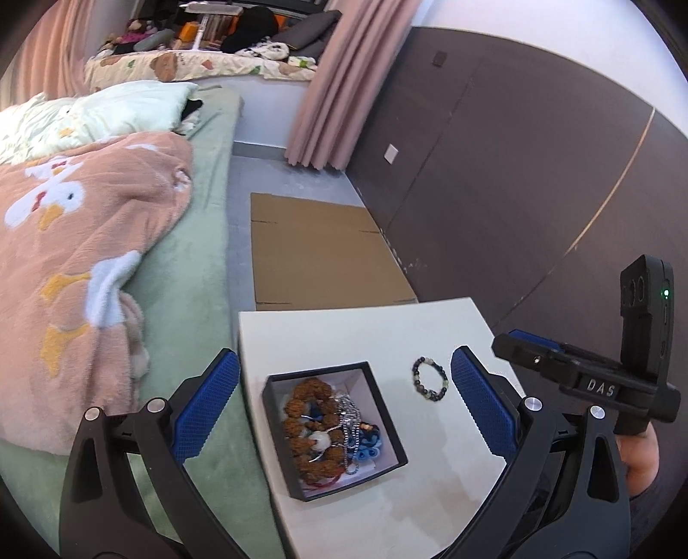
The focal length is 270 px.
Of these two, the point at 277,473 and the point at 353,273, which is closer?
the point at 277,473

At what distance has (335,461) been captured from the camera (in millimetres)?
204

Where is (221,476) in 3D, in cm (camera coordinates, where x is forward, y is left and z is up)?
(17.8, 11.8, -19.2)

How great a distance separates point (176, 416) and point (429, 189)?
3.976 feet

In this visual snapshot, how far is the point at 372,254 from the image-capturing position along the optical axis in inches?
50.13

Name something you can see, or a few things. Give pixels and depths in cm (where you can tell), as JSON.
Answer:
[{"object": "pink blanket", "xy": [78, 258]}, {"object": "dark beaded bracelet", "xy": [430, 379]}, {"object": "green sheet", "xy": [194, 267], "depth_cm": 33.3}, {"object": "white table", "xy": [366, 336], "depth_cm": 36.0}, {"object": "dark wall panel", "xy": [516, 181], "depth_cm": 72.0}, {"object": "black jewelry box", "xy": [301, 486], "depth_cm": 15.5}]

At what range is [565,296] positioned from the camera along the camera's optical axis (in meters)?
0.574

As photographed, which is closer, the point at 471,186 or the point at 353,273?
the point at 471,186

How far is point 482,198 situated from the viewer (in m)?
0.855

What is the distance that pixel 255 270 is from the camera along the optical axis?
95.4 cm

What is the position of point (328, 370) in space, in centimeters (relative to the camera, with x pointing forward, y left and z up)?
(24.3, 1.5, -9.1)

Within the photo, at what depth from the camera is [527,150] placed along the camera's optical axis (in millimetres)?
663

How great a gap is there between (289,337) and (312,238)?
922 millimetres

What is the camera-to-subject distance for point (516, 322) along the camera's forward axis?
72.8 centimetres

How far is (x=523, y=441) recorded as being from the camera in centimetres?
4.9

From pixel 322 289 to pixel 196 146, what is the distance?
2.220 ft

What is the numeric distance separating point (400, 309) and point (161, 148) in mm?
540

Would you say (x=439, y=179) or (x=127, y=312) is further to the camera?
(x=439, y=179)
